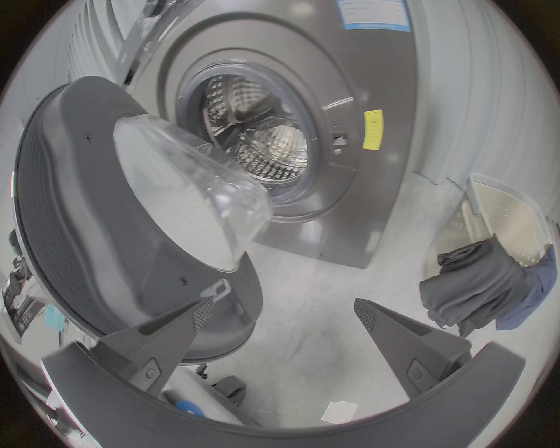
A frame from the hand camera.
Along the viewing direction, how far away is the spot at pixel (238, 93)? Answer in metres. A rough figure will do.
I'd estimate 0.44 m.
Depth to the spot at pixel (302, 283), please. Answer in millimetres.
The spot at pixel (302, 283) sits about 547 mm away.
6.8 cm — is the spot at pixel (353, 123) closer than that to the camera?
No.
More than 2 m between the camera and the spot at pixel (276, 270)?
No.
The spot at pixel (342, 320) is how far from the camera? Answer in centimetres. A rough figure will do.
43 cm from the camera.
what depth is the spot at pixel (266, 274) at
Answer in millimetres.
Its depth is about 612 mm.
